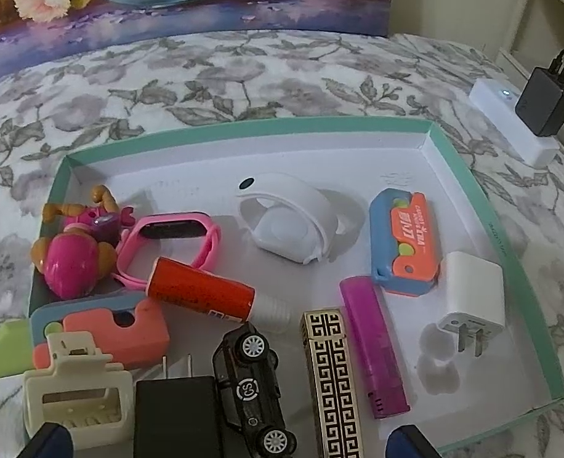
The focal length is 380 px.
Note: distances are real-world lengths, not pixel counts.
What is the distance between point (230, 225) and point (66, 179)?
0.414ft

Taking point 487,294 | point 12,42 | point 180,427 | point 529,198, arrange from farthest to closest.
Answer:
1. point 12,42
2. point 529,198
3. point 487,294
4. point 180,427

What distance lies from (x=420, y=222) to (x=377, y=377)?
10.3cm

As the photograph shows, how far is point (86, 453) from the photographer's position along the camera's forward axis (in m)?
0.151

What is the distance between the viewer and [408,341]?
20.6 centimetres

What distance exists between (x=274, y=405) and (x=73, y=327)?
0.104 m

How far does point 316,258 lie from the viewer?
0.761 ft

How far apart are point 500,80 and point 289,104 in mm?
356

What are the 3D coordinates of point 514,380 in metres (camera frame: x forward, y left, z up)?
(0.195, -0.153, -0.084)

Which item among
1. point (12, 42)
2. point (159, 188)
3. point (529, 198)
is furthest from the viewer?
point (12, 42)

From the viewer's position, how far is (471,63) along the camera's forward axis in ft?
1.557

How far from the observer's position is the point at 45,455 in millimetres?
69

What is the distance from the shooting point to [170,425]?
0.143 metres

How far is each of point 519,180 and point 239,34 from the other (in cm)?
36.0

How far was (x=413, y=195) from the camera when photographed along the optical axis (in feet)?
0.813

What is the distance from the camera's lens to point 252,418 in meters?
0.146

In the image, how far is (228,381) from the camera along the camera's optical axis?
0.159 m

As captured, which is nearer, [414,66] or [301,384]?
[301,384]

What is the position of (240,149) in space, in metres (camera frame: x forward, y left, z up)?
(0.284, 0.030, 0.061)

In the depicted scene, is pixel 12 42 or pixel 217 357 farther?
pixel 12 42

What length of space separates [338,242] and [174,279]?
0.365 ft

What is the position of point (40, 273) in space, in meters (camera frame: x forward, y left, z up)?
(0.187, 0.139, -0.020)
